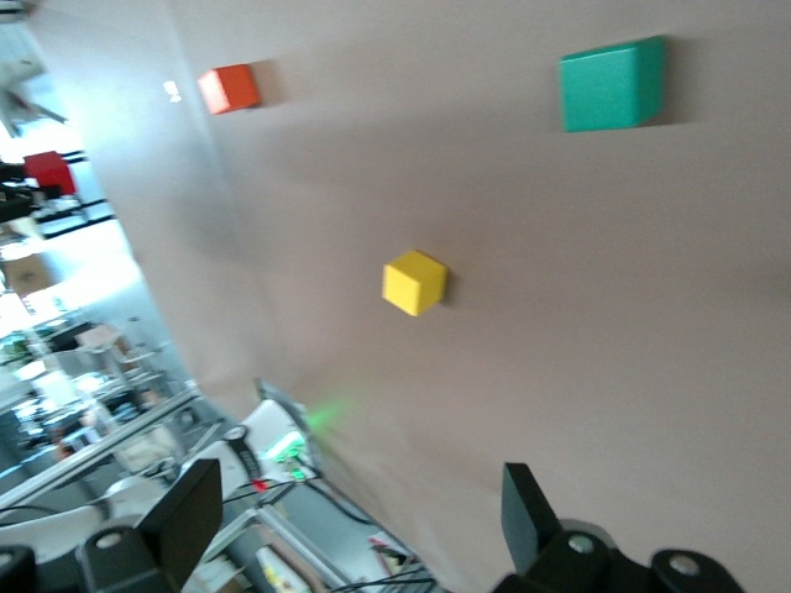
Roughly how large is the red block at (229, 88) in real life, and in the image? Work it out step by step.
Real span ≈ 6.9 cm
Edge pixels: (204, 97), (253, 80)
Span in pixels = sqrt((253 - 204)^2 + (97 - 80)^2) = 52 px
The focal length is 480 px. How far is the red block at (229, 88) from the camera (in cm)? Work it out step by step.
Depth = focal length * real span / span in pixels = 480 * 6.9 / 52 = 63.7 cm
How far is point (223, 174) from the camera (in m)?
0.808
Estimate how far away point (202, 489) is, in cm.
13.6
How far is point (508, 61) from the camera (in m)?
0.388
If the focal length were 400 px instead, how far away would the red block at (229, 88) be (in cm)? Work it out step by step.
Depth = focal length * real span / span in pixels = 400 * 6.9 / 52 = 53.1 cm
